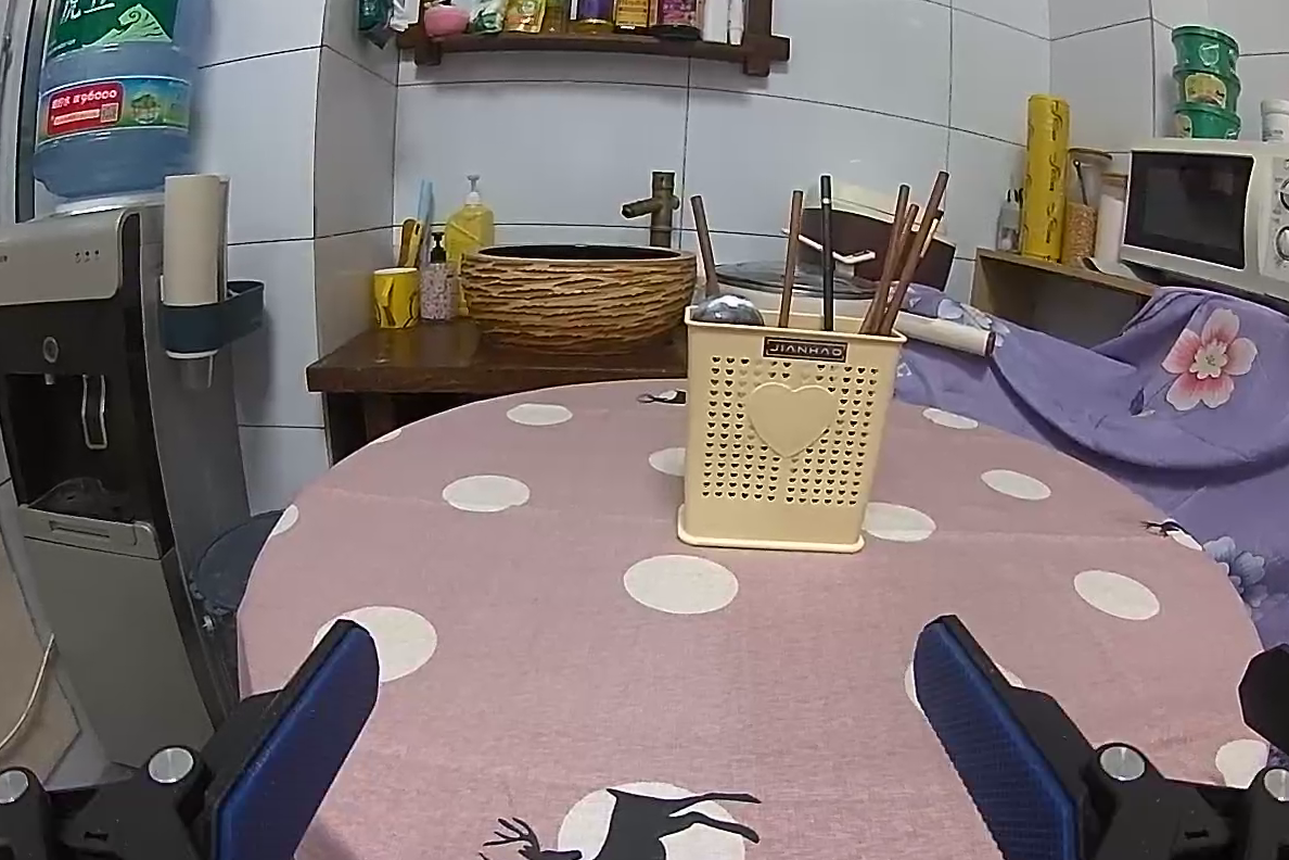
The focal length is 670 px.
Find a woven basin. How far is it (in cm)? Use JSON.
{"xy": [533, 294], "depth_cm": 92.1}
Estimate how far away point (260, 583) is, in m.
0.371
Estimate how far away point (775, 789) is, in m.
0.251
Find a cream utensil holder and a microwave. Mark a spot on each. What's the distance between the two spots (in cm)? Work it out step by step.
Cream utensil holder: at (786, 407), depth ≈ 42.1 cm
Microwave: at (1201, 220), depth ≈ 78.4 cm
Offset in the image plane ≈ 90.5 cm
Depth offset = 78.4 − 42.1 = 36.3 cm
Distance = √(offset in the image plane² + depth offset²) = √(90.5² + 36.3²) = 97.5 cm
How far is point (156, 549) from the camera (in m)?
0.717
